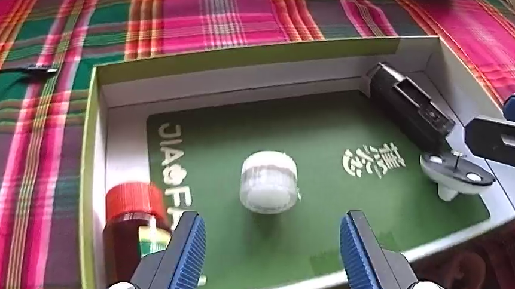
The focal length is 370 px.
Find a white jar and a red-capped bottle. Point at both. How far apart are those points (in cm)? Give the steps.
White jar: pixel (267, 183), depth: about 16.7 cm
Red-capped bottle: pixel (134, 207), depth: about 14.4 cm
Offset across the image: about 5.6 cm
Depth offset = 16.7 - 14.4 = 2.3 cm
Total distance = sqrt(offset across the image^2 + depth offset^2) = sqrt(5.6^2 + 2.3^2) = 6.1 cm
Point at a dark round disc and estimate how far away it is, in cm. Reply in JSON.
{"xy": [453, 170], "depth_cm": 18.4}
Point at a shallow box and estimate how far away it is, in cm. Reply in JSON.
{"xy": [271, 54], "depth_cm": 22.4}
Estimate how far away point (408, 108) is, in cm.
21.9
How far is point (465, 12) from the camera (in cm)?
37.7
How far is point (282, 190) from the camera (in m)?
0.17
